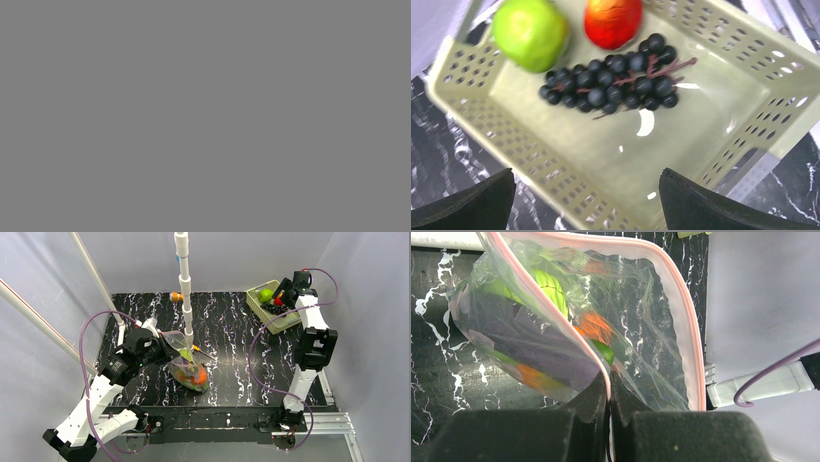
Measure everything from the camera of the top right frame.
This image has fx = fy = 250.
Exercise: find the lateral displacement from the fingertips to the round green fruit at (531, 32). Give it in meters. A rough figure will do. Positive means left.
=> +0.05
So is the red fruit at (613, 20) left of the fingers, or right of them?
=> right
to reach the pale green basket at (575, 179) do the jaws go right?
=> no
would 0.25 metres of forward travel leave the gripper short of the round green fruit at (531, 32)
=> no
